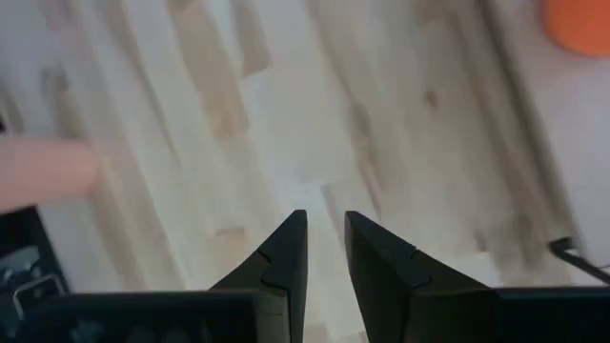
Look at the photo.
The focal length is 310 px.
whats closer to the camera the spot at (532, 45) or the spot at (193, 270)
spot at (532, 45)
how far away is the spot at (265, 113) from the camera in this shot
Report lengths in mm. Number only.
311
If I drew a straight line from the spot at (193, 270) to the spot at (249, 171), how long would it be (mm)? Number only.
126
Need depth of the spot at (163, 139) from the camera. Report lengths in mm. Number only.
329
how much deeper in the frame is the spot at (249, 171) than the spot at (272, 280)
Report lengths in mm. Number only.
258
